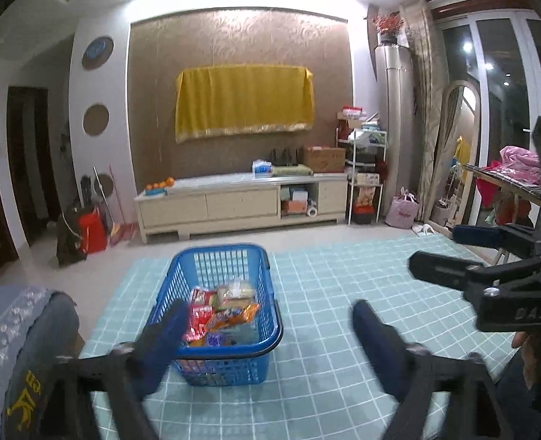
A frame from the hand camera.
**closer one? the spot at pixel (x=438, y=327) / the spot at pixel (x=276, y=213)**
The spot at pixel (x=438, y=327).

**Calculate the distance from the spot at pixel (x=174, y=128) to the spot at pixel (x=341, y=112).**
1.47 metres.

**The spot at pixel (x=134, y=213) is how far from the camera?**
1.91 metres.

